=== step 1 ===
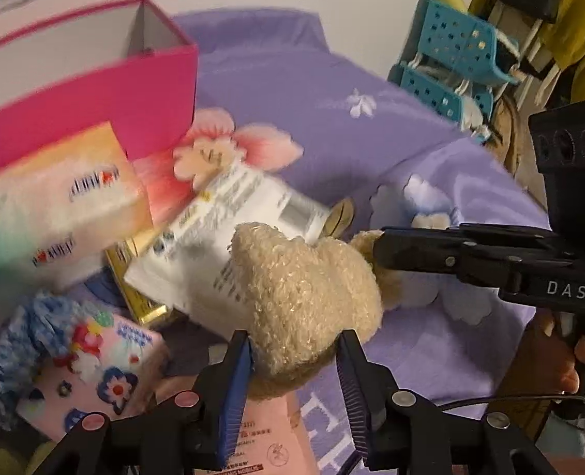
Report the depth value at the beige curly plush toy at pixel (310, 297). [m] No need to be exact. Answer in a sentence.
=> The depth is 0.10 m.
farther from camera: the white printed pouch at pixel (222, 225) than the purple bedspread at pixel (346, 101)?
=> No
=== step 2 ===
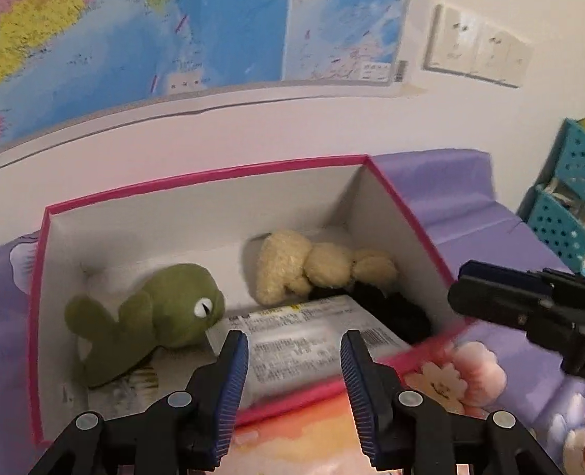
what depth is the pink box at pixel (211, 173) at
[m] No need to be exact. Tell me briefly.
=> Maybe 0.24 m.
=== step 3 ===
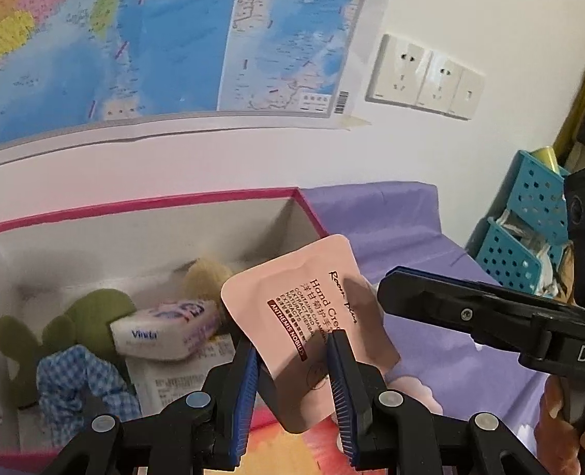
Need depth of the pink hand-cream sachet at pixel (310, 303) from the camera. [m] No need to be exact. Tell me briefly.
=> Looks like 0.13 m.
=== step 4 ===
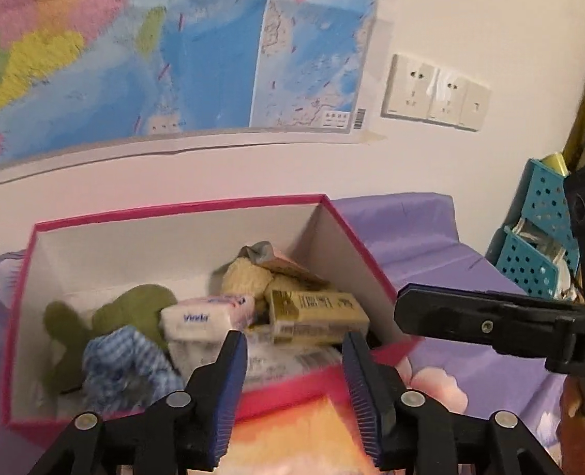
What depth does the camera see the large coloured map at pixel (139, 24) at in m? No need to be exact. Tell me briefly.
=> Roughly 0.21 m.
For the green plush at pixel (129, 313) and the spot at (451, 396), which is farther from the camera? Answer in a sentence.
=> The spot at (451, 396) is farther.
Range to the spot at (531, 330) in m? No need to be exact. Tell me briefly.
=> About 0.09 m.
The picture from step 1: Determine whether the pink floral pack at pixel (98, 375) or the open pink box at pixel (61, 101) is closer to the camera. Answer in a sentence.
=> It's the pink floral pack.
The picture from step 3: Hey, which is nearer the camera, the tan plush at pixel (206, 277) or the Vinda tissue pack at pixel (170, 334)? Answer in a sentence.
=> Pretty sure it's the Vinda tissue pack.
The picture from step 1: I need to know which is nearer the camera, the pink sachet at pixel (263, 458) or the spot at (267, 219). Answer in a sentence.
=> The pink sachet at pixel (263, 458) is in front.
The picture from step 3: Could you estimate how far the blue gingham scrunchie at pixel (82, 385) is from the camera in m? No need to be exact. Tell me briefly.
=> Close to 0.15 m.
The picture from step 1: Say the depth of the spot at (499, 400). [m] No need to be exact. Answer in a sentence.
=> That's 0.17 m.
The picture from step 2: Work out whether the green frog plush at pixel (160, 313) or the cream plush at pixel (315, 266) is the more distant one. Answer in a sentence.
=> The cream plush is further.
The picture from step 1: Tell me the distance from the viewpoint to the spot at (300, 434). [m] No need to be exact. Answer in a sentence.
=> It's about 0.14 m away.
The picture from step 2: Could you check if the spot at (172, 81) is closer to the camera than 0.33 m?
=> Yes
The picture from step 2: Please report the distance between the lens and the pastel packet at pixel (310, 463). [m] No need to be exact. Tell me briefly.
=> About 0.15 m from the camera.
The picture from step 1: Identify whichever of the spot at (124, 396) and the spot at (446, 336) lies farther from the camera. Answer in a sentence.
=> I'd go with the spot at (446, 336).
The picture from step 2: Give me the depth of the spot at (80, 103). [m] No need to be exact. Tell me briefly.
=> Depth: 0.20 m.
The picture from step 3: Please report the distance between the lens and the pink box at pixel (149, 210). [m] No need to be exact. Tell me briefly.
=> 0.24 m, roughly.
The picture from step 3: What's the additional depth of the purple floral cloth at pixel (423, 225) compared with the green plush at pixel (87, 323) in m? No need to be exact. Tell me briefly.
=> Roughly 0.33 m farther from the camera.
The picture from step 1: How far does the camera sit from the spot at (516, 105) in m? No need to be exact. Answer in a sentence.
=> I'd say 0.92 m.
